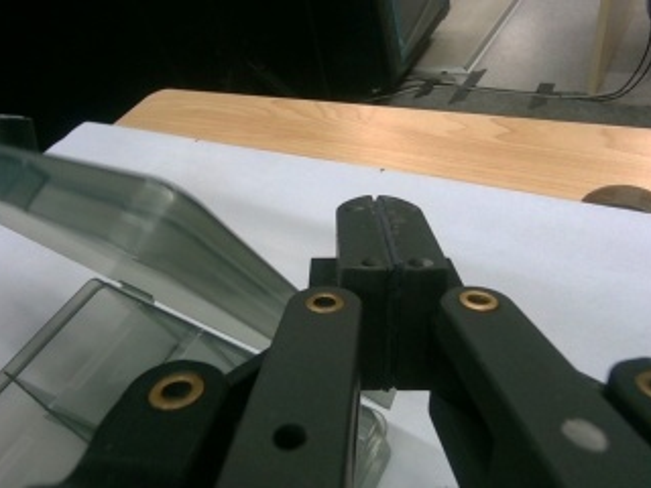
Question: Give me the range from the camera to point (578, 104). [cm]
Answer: 134.6

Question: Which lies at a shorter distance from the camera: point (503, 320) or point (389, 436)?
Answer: point (503, 320)

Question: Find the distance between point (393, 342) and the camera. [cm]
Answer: 8.5

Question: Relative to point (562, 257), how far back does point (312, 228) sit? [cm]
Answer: 7.0

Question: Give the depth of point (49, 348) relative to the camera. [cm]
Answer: 24.7

